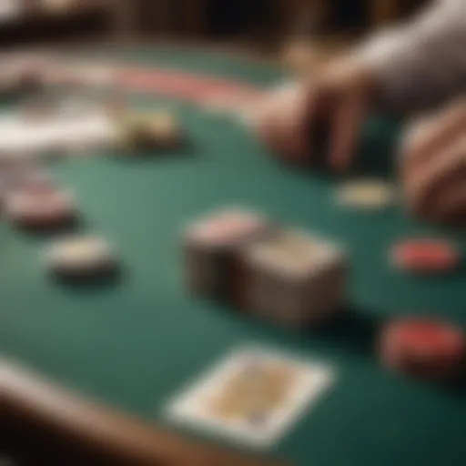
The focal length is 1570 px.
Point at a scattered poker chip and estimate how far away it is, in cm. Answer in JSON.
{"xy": [81, 258], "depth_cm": 93.2}
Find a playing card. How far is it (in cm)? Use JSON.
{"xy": [252, 395], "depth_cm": 80.6}
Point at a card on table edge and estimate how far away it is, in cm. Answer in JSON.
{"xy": [241, 433], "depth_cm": 77.1}
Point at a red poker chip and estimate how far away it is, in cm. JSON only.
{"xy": [425, 256], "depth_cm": 94.0}
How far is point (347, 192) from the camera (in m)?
1.068
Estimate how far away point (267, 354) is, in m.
0.835
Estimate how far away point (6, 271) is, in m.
0.934
